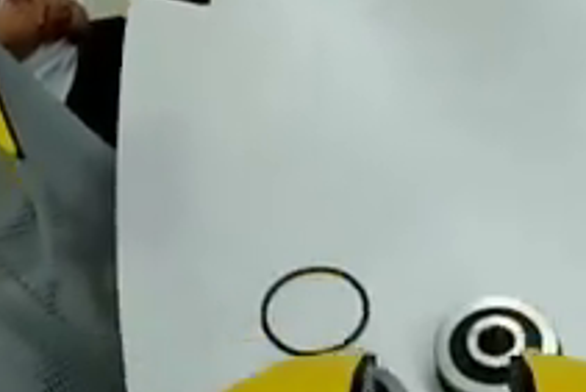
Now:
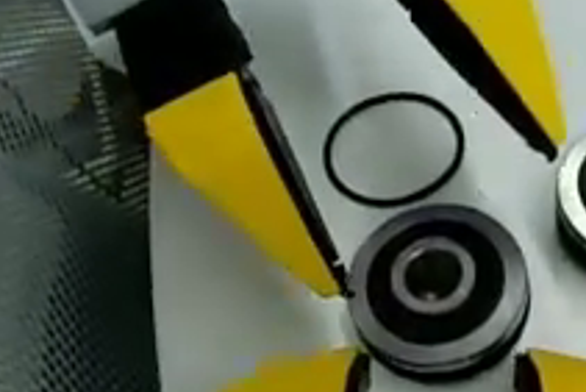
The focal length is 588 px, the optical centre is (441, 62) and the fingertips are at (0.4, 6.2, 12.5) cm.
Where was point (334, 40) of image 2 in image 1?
[265, 215]
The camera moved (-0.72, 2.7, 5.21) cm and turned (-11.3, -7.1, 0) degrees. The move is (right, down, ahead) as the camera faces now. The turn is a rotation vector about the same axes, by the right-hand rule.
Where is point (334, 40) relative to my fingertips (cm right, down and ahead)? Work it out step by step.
Same point in image 1: (265, 215)
Lens distortion: too large to triangulate
Depth ~ 21.9 cm
Right of the camera = (x - centre x) * depth / focal length = (334 - 441) * 21.9 / 588 = -4.0 cm
Down from the camera = (y - centre y) * depth / focal length = (40 - 62) * 21.9 / 588 = -0.8 cm
Offset = (right, down, depth) - fingertips = (-4.0, -0.8, 21.9) - (0.4, 6.2, 12.5) = (-4.4, -7.0, 9.4) cm
Would the fingertips close on that exact spot? no
